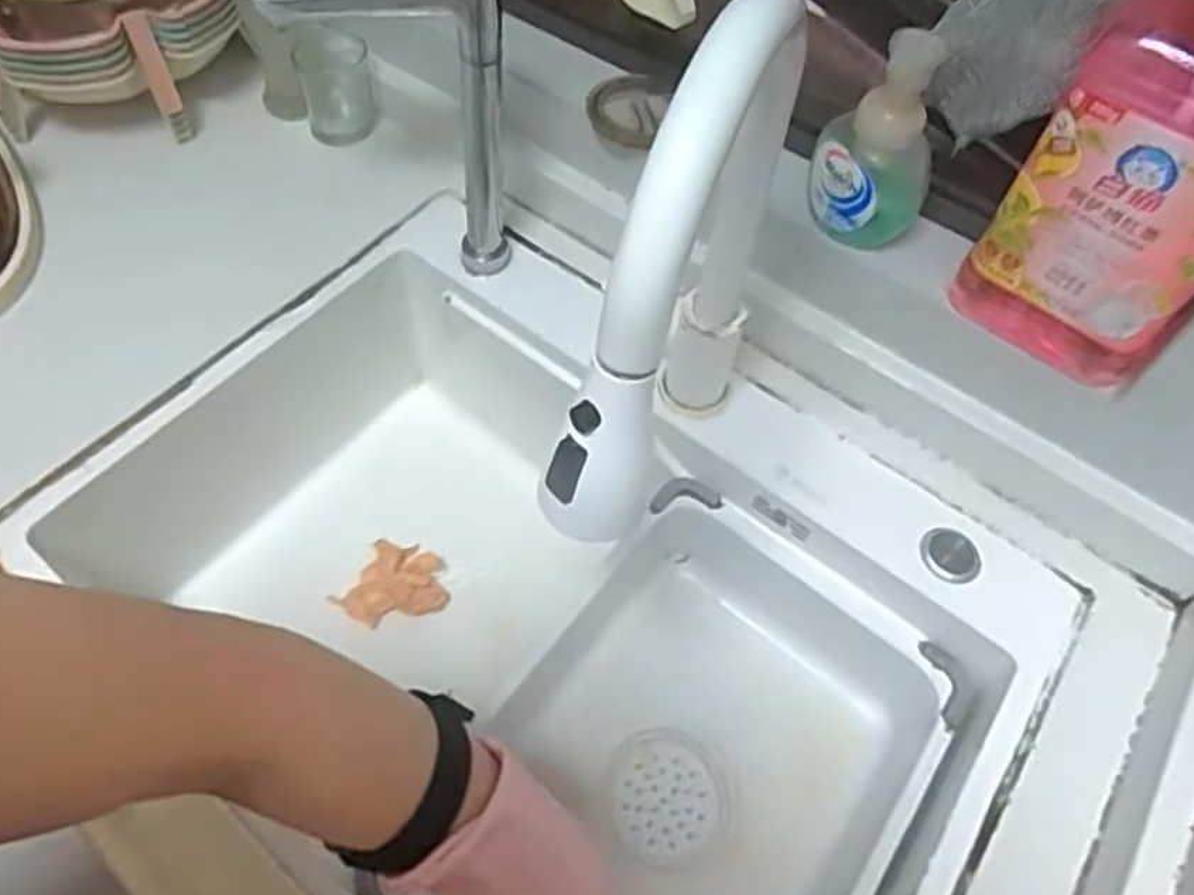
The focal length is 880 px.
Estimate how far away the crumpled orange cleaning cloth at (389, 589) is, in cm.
78.4
